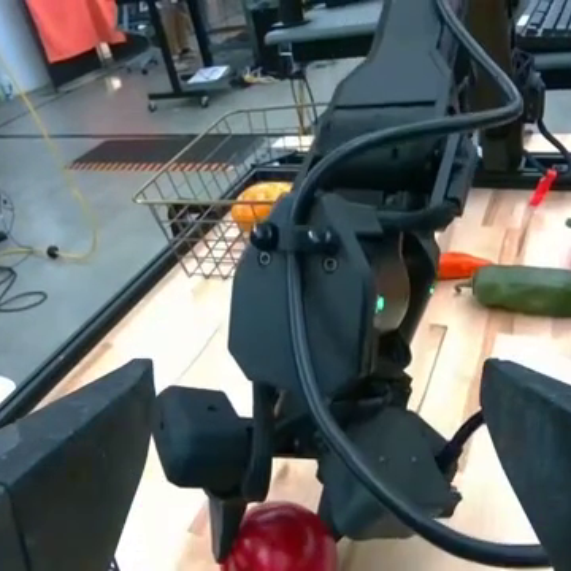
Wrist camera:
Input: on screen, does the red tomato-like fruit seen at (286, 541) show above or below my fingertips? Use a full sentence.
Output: In the picture, the red tomato-like fruit seen at (286, 541) is below the fingertips.
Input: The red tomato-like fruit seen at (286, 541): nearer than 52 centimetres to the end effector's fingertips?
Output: yes
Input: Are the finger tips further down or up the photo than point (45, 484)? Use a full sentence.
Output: In the photo, the finger tips appear further up.
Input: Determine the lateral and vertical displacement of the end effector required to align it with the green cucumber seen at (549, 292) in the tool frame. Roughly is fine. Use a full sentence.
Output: Aligning the claw with the green cucumber seen at (549, 292) in the end effector's frame takes 24 centimetres to the right and 11 centimetres down.
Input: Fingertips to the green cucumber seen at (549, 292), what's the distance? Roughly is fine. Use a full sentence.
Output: The Euclidean distance from the gripper fingertips to the green cucumber seen at (549, 292) is 43 centimetres.
